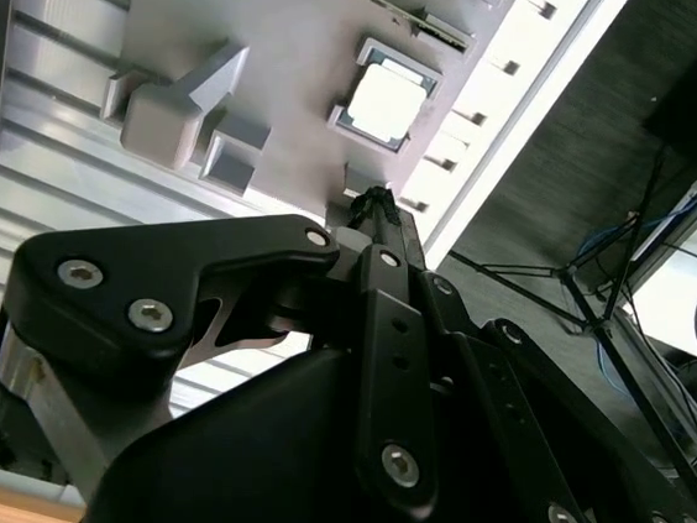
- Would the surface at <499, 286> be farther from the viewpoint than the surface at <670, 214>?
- yes
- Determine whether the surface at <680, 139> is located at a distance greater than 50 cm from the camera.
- yes
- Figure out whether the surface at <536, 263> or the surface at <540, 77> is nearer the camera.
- the surface at <540, 77>
